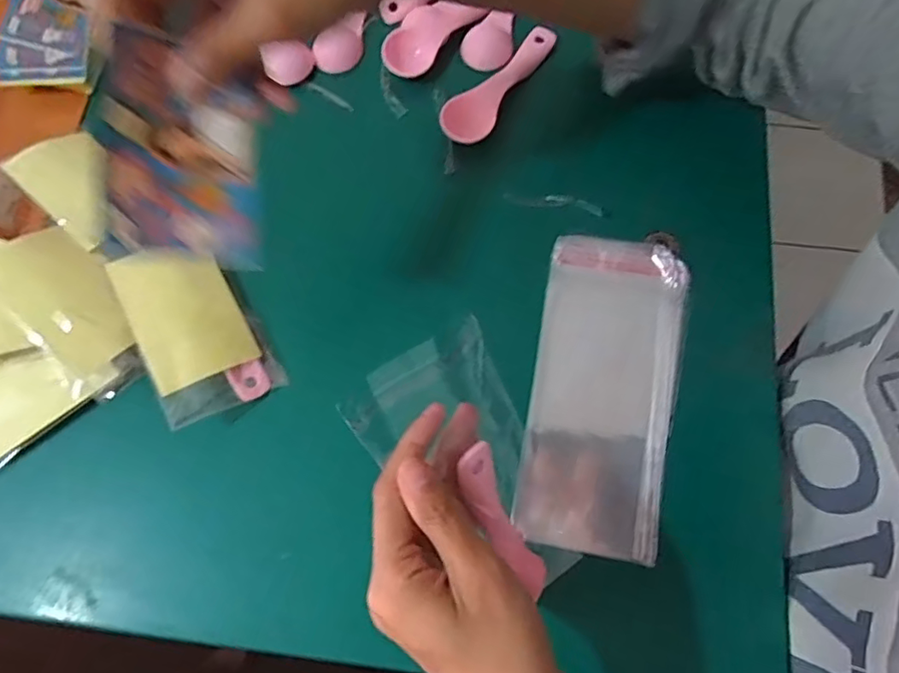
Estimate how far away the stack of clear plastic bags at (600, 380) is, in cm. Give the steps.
Edges: (619, 241), (581, 552)
True size across the line of sight ≈ 19.0 cm
Apparent size = √((619 − 581)² + (552 − 241)²) = 313 px
Focal length ≈ 570 px
Distance = focal length × true size ÷ apparent size = 570 × 19.0 ÷ 313 = 34.6 cm
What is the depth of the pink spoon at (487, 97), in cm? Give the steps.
Edges: (443, 132), (557, 36)
True size across the line of sight ≈ 10.2 cm
Apparent size = √((557 − 443)² + (132 − 36)²) = 149 px
Distance = focal length × true size ÷ apparent size = 570 × 10.2 ÷ 149 = 39.0 cm
